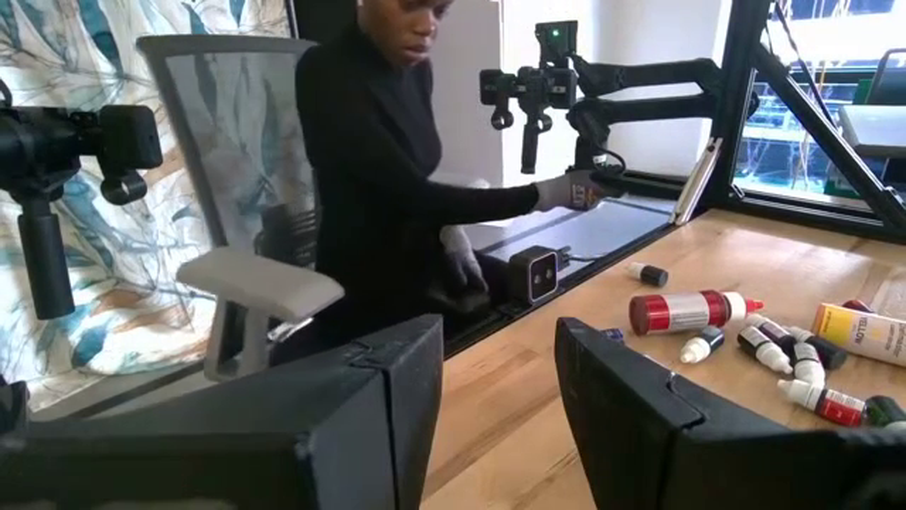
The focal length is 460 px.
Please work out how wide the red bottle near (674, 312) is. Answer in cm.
3.1

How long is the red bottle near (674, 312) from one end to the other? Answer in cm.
12.4

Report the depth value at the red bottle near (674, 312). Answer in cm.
39.6

